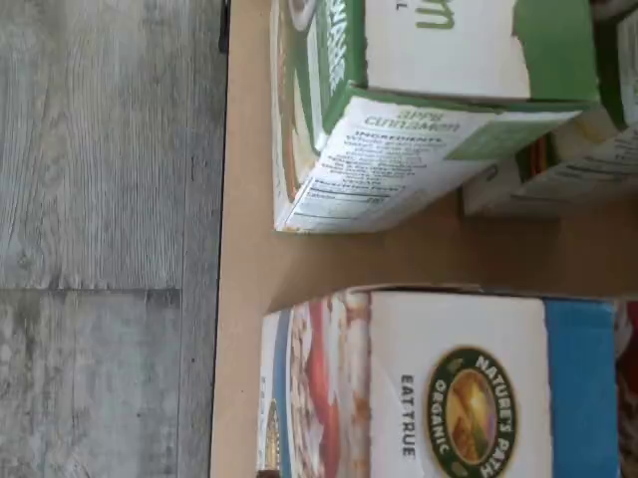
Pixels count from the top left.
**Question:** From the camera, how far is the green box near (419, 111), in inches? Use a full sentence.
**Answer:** By my estimate, the green box near (419, 111) is 5.9 in from the camera.

